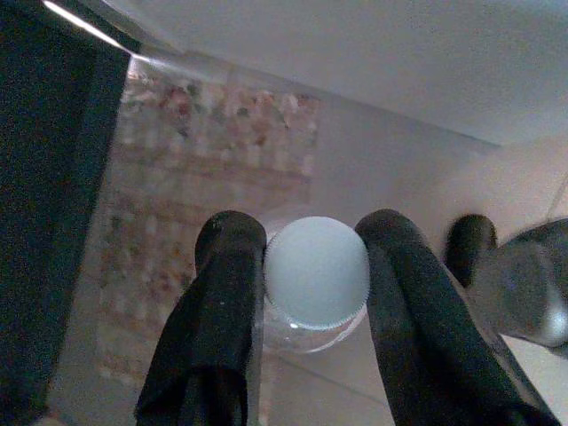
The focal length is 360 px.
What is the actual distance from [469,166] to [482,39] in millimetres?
381

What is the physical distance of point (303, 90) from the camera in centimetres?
63.6

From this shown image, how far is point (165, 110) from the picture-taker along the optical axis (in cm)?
69.0

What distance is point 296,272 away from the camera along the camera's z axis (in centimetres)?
8.8

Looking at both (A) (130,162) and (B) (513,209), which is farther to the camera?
(A) (130,162)

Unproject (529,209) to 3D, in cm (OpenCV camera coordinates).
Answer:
(39.5, -0.5, 58.5)

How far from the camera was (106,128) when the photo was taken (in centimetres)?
69.8

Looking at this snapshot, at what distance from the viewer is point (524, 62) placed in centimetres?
26.9

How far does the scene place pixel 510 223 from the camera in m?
0.593

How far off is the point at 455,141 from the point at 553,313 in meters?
0.404

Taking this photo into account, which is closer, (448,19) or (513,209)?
(448,19)

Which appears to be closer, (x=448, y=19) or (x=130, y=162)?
(x=448, y=19)

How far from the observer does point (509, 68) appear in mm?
289

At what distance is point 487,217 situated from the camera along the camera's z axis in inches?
23.51

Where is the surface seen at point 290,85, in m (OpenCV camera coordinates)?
(0.005, -0.225, 0.640)

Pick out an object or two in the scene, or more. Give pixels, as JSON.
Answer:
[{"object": "white-capped clear bottle", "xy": [315, 277]}]

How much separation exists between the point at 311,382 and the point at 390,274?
2.267 ft

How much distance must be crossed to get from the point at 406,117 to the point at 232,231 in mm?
582
